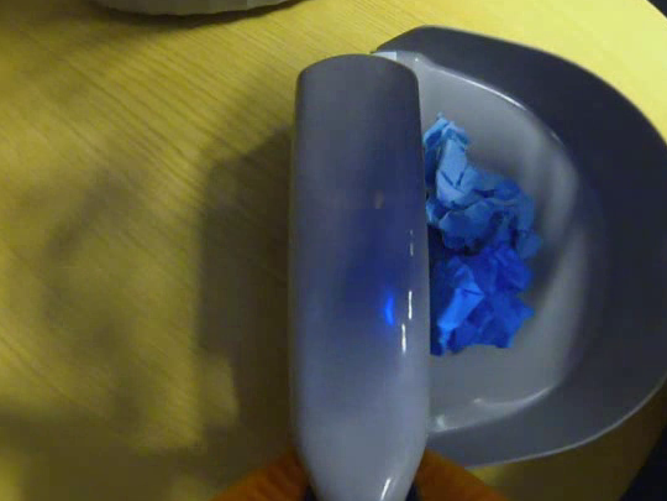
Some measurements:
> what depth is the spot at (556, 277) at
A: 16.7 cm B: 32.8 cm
A
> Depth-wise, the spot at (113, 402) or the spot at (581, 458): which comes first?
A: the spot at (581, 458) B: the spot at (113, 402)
B
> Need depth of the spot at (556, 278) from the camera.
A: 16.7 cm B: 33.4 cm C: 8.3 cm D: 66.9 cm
A
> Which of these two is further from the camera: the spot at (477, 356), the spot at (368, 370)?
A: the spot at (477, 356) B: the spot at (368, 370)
A
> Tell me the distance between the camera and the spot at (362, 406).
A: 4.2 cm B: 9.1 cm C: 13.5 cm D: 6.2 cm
B
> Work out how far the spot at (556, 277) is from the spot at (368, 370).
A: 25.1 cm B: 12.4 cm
B
